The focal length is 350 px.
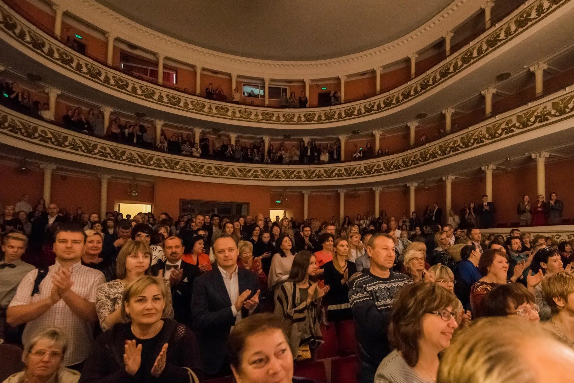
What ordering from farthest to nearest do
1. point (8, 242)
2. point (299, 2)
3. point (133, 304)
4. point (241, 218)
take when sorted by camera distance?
point (299, 2)
point (241, 218)
point (8, 242)
point (133, 304)

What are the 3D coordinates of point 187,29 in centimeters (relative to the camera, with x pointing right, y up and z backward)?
(-416, 673, -1464)

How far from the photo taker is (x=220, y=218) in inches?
458

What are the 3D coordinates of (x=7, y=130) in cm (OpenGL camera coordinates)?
(-725, 159, -915)

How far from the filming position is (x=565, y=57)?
984cm

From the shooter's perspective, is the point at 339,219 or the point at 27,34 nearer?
the point at 27,34

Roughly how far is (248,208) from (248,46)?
735 cm

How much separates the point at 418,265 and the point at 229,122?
42.8 ft

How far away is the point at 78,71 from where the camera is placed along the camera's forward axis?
11297 millimetres

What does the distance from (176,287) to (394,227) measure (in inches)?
253

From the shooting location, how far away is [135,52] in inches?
575

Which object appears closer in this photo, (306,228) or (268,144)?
(306,228)

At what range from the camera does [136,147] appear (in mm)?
12771

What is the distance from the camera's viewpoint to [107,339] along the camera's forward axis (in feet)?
5.65

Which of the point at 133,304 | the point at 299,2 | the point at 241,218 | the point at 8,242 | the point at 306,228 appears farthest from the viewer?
the point at 299,2

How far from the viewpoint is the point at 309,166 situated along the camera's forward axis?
622 inches

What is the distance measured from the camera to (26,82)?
1118 cm

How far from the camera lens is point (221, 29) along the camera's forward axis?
14.6 m

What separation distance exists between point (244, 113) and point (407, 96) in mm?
6813

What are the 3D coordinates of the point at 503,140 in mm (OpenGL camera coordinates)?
(6008, 1419, -9686)

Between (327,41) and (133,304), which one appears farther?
(327,41)

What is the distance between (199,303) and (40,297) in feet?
3.32

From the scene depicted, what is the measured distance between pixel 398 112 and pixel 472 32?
367 centimetres
